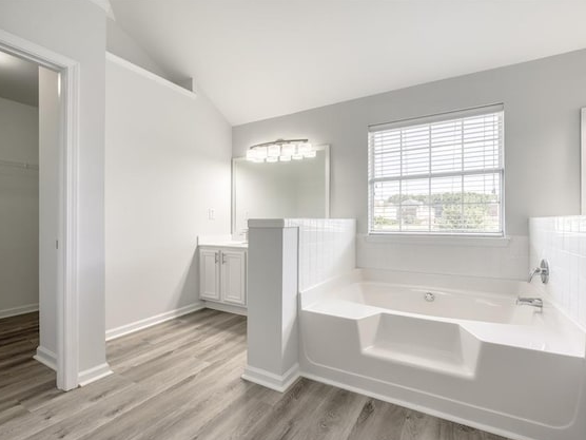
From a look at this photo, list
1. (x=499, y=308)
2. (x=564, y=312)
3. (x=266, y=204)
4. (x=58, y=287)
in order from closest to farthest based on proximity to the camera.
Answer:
(x=564, y=312)
(x=58, y=287)
(x=499, y=308)
(x=266, y=204)

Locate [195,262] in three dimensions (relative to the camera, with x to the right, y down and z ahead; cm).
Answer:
(-112, 49, 344)

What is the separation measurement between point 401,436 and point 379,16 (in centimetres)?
271

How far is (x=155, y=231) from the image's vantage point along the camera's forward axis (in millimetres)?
3007

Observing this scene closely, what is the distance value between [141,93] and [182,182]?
3.01 ft

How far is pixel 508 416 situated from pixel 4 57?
4.29 meters

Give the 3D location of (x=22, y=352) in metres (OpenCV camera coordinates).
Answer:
(-2.09, 1.03, 2.38)

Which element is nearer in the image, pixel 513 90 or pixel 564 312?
pixel 564 312

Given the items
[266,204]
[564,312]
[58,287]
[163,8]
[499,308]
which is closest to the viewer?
[564,312]

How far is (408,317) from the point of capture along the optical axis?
1.83 metres

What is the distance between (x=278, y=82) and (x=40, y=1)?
1891mm

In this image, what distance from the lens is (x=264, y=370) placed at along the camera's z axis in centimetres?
189

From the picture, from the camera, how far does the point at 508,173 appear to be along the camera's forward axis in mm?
2338

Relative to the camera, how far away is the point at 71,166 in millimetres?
1841

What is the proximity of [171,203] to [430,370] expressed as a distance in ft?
9.08

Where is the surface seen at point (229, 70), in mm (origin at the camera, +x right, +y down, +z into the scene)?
(-670, -1592, 3156)

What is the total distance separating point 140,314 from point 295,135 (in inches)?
97.0

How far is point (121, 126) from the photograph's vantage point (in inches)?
107

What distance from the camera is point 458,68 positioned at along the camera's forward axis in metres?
2.45

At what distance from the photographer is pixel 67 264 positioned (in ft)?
6.02

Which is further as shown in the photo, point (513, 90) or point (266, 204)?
point (266, 204)

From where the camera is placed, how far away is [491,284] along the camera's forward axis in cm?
237
